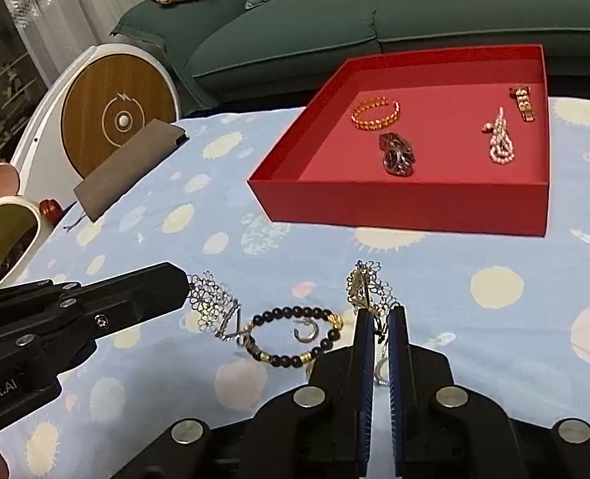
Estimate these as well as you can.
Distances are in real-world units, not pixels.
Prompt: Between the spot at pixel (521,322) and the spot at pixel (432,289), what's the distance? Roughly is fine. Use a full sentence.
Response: The real-world distance between the spot at pixel (521,322) and the spot at pixel (432,289) is approximately 6 centimeters.

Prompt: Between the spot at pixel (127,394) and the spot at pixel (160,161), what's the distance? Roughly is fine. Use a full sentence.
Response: The real-world distance between the spot at pixel (127,394) and the spot at pixel (160,161) is approximately 39 centimeters.

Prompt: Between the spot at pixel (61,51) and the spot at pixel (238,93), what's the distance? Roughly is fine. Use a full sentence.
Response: The real-world distance between the spot at pixel (61,51) and the spot at pixel (238,93) is approximately 80 centimeters.

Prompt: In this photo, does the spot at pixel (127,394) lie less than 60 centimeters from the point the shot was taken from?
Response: yes

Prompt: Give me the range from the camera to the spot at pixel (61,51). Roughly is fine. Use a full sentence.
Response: Looking through the camera, the spot at pixel (61,51) is about 126 centimeters away.

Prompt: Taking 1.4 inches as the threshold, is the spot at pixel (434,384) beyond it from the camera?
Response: yes

